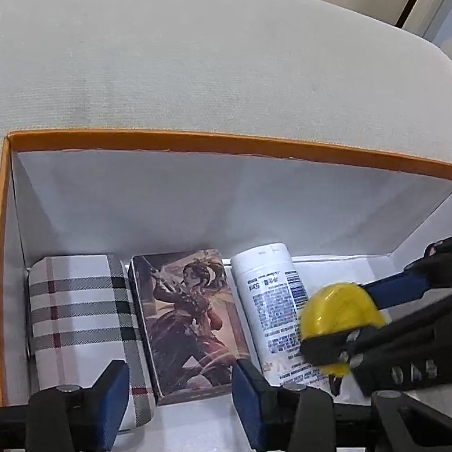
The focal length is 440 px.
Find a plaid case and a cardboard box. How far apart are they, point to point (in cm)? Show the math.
Plaid case: at (82, 315), depth ≈ 22.8 cm
Cardboard box: at (353, 216), depth ≈ 27.7 cm
Difference across the image ≈ 17.8 cm
Depth difference = 27.7 - 22.8 = 4.9 cm
Total distance = √(difference across the image² + depth difference²) = √(17.8² + 4.9²) = 18.5 cm
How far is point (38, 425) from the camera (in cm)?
8.2
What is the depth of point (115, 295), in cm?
24.0
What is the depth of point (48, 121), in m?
0.290
